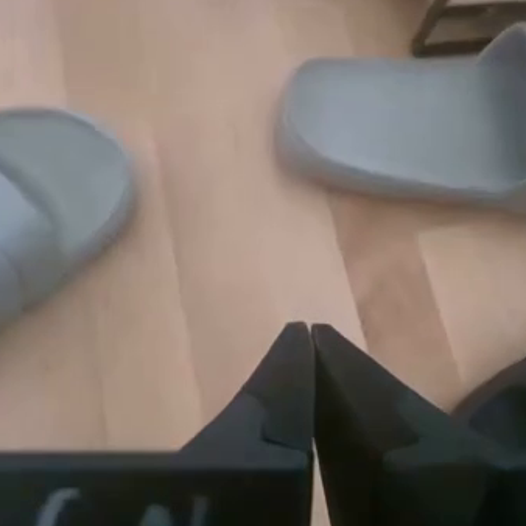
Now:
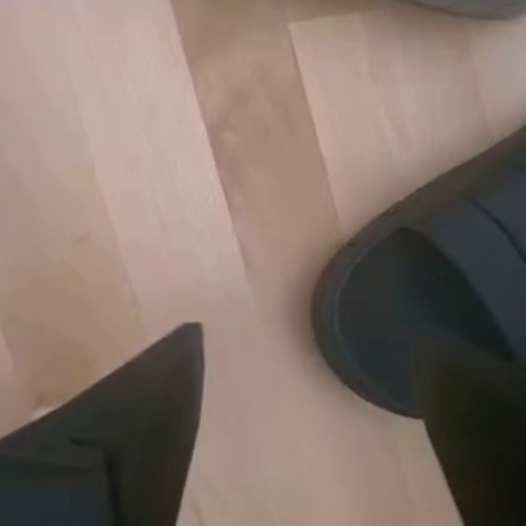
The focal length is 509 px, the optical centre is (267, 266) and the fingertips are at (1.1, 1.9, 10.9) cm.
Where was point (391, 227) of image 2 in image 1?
[505, 384]
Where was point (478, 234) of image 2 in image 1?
out of view
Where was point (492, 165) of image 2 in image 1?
out of view
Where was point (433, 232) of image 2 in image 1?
out of view
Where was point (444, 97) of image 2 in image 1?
out of view
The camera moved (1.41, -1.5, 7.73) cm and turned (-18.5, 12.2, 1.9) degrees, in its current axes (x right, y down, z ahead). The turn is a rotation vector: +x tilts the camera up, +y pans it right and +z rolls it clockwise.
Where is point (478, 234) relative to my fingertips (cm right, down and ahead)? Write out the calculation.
In image 1: out of view, so can't triangulate
Estimated depth ≈ 19.5 cm
Right of the camera = (x − centre x) × depth ÷ focal length = (478 − 267) × 19.5 ÷ 509 = 8.1 cm
Down from the camera = (y − centre y) × depth ÷ focal length = (234 − 266) × 19.5 ÷ 509 = -1.2 cm
From the fingertips = (right, down, depth) − fingertips = (8.1, -1.2, 19.5) − (1.1, 1.9, 10.9) = (7.0, -3.1, 8.6) cm
If I closed now, would that point be between the fingertips? no
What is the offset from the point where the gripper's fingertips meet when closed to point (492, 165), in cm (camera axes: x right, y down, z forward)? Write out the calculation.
In image 1: out of view, so can't triangulate
Estimated depth ≈ 21.0 cm
Right of the camera = (x − centre x) × depth ÷ focal length = (492 − 267) × 21.0 ÷ 509 = 9.3 cm
Down from the camera = (y − centre y) × depth ÷ focal length = (165 − 266) × 21.0 ÷ 509 = -4.2 cm
From the fingertips = (right, down, depth) − fingertips = (9.3, -4.2, 21.0) − (1.1, 1.9, 10.9) = (8.2, -6.1, 10.1) cm
If I closed now, would that point be between the fingertips? no
